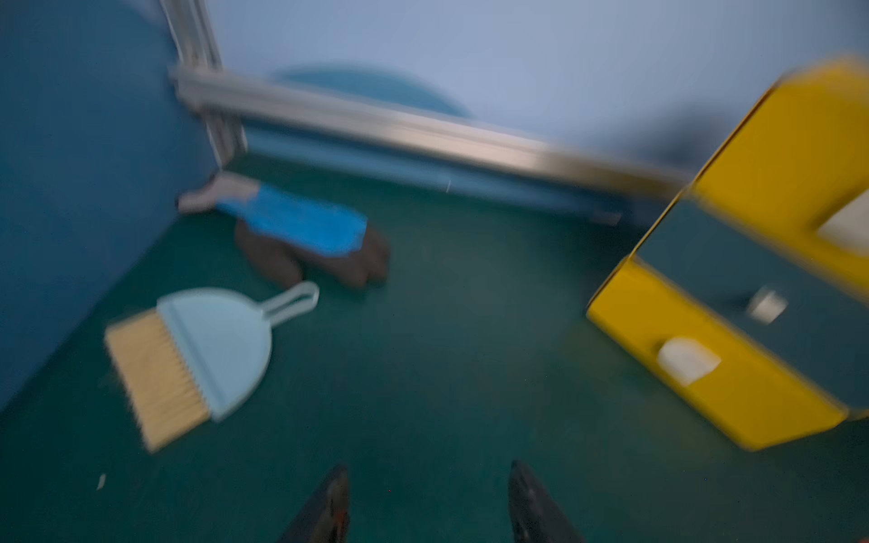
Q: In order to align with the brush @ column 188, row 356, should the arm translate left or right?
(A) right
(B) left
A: (B)
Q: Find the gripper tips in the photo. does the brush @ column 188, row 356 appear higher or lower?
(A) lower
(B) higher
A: (B)
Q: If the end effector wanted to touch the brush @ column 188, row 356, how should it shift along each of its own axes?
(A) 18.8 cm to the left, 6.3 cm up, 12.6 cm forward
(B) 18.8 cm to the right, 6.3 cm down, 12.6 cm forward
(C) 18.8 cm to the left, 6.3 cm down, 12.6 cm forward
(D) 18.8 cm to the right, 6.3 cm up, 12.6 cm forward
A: (C)
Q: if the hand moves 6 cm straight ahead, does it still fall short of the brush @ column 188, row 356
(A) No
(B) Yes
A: (B)
